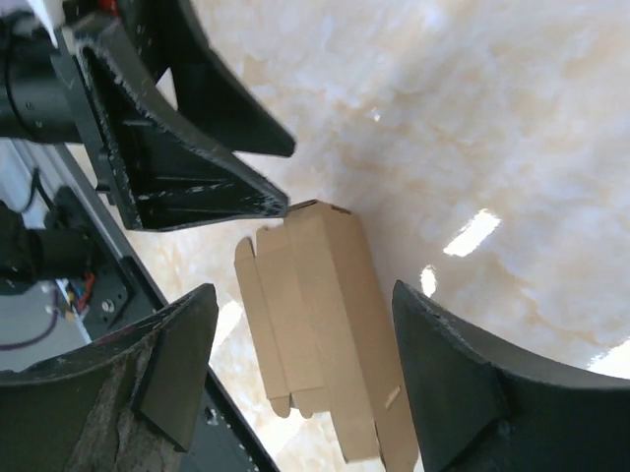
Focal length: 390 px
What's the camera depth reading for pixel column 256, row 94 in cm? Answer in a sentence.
The depth of pixel column 256, row 94 is 35.2 cm.

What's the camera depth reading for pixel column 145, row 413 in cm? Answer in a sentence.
The depth of pixel column 145, row 413 is 8.2 cm.

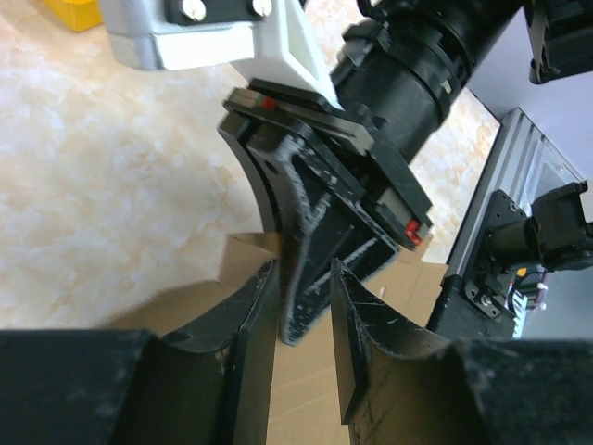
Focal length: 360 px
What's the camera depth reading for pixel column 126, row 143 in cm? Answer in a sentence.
The depth of pixel column 126, row 143 is 32.5 cm.

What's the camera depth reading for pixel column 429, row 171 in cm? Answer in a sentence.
The depth of pixel column 429, row 171 is 50.3 cm.

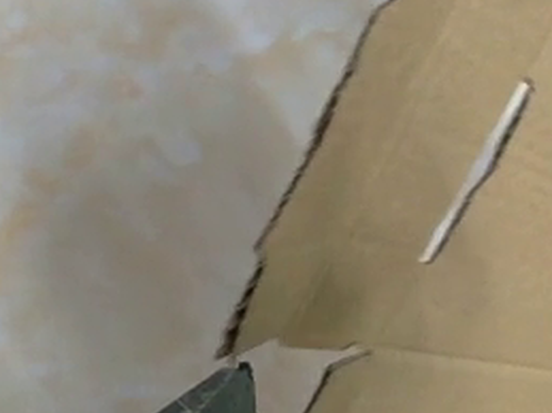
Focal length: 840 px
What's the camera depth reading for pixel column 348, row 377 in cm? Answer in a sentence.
The depth of pixel column 348, row 377 is 16.6 cm.

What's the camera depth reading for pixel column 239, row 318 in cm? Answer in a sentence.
The depth of pixel column 239, row 318 is 13.6 cm.

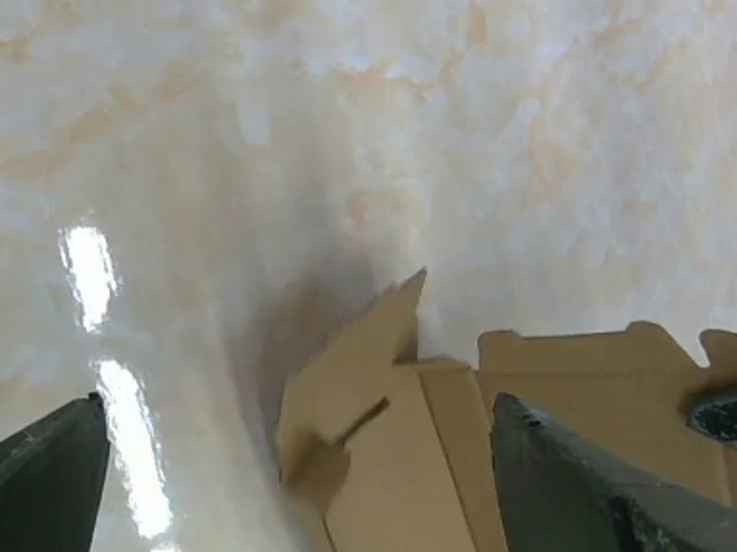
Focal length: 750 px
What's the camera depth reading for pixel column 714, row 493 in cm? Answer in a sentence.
The depth of pixel column 714, row 493 is 26.2 cm.

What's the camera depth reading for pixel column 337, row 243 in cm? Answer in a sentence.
The depth of pixel column 337, row 243 is 29.4 cm.

